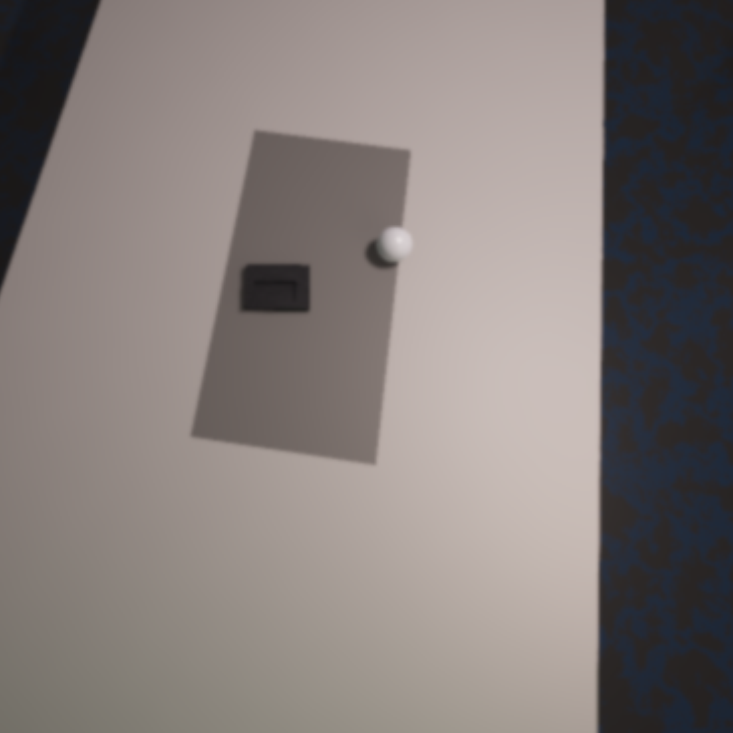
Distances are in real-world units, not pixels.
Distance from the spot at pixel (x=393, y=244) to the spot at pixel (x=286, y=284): 6.5 inches
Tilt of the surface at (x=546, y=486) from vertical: 90 deg
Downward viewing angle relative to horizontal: 74 deg
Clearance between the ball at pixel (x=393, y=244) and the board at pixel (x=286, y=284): 4.0 inches
